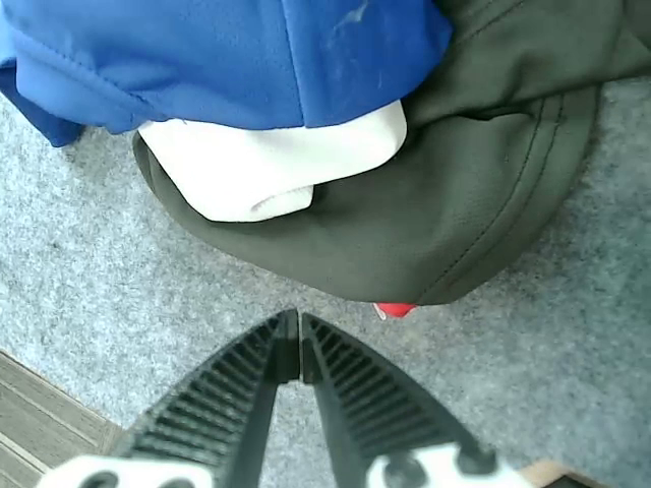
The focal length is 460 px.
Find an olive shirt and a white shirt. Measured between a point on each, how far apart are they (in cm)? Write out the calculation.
Olive shirt: pixel (448, 203), depth ~ 15.8 cm
White shirt: pixel (265, 164), depth ~ 15.7 cm
Offset across the image ~ 6.4 cm
Depth offset = 15.8 - 15.7 = 0.1 cm
Distance = sqrt(offset across the image**2 + depth offset**2) = sqrt(6.4**2 + 0.1**2) = 6.4 cm
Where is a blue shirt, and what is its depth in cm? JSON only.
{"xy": [255, 50], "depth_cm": 12.2}
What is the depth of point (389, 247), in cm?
16.1
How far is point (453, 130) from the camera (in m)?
0.163
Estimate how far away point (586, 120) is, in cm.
16.4
